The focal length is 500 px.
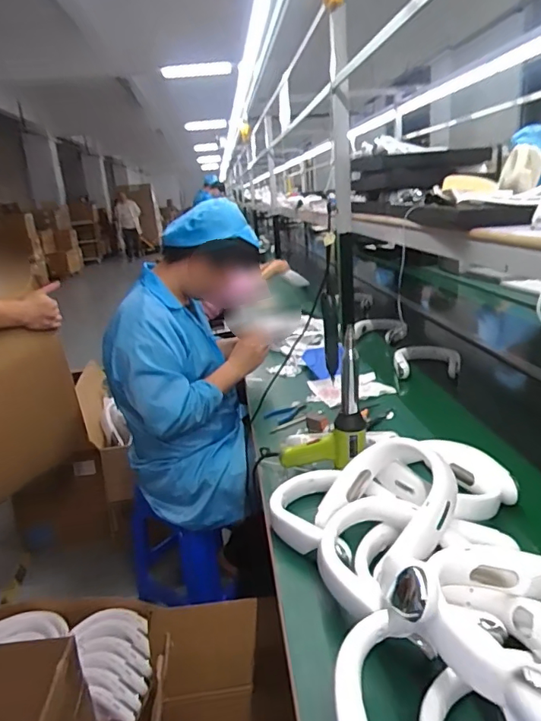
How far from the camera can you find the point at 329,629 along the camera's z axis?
65.4 cm

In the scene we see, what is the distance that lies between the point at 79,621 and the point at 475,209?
4.185ft

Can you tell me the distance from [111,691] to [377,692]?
0.713m

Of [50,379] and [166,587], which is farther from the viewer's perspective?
[166,587]

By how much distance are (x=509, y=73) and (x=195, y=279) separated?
2.077 m

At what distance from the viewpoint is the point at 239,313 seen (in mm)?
2230

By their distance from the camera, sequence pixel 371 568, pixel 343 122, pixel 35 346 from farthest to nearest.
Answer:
pixel 343 122, pixel 35 346, pixel 371 568

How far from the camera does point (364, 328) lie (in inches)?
78.23

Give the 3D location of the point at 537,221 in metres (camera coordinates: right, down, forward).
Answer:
(0.424, -0.221, 0.785)

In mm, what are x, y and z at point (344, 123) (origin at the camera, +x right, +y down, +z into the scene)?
(221, -709, 1480)

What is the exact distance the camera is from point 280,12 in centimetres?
146.3

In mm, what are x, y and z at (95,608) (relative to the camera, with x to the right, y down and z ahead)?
(-439, 621, 1240)

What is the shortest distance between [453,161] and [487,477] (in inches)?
33.45

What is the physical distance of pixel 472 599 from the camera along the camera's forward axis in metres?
0.649

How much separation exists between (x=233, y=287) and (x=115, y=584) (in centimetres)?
118.9

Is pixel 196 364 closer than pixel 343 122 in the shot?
Yes

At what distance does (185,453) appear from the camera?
1292mm

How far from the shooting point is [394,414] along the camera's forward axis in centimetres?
125.0

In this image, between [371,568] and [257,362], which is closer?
[371,568]

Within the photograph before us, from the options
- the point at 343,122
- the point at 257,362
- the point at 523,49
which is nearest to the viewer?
the point at 257,362

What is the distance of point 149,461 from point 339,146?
108.6 cm

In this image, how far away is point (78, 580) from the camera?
67.00 inches

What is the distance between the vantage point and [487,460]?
0.931m
